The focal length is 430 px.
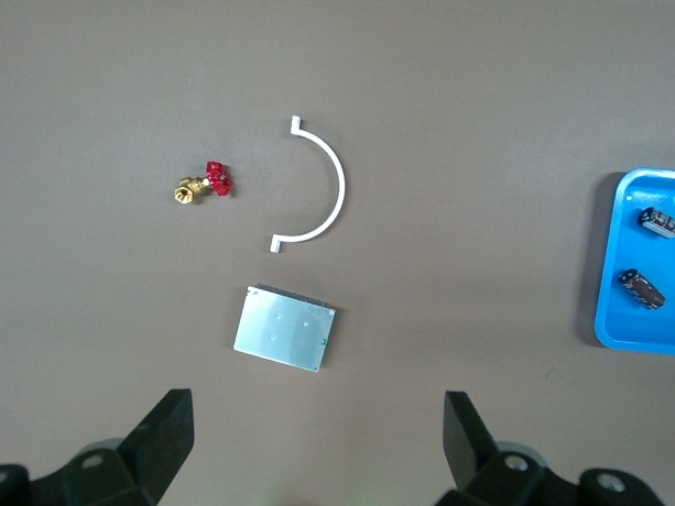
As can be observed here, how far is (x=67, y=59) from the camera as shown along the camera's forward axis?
0.63 m

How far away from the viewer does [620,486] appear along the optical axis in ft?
0.30

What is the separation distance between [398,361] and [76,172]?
0.57 meters

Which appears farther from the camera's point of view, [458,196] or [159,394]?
[159,394]

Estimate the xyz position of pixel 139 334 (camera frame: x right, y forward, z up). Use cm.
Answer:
(-30.9, 66.9, -12.8)

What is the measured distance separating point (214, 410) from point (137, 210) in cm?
33.4

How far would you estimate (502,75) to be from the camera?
23.87 inches

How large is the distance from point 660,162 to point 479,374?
1.349ft

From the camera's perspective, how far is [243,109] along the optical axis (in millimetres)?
626

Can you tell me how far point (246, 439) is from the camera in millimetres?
681

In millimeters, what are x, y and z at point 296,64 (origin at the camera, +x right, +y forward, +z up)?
(-59, 616, 273)

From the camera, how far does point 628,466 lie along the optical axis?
66.4 centimetres

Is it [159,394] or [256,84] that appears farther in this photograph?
[159,394]

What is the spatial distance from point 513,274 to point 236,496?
1.860 ft

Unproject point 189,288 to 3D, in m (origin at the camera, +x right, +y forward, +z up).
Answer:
(-0.226, 0.658, -0.055)

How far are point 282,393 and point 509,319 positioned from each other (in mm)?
369

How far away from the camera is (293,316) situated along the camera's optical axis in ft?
2.03

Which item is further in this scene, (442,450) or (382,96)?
(442,450)

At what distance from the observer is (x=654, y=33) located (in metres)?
0.59

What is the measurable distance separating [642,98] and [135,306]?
2.671 ft

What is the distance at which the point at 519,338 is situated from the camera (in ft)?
2.12
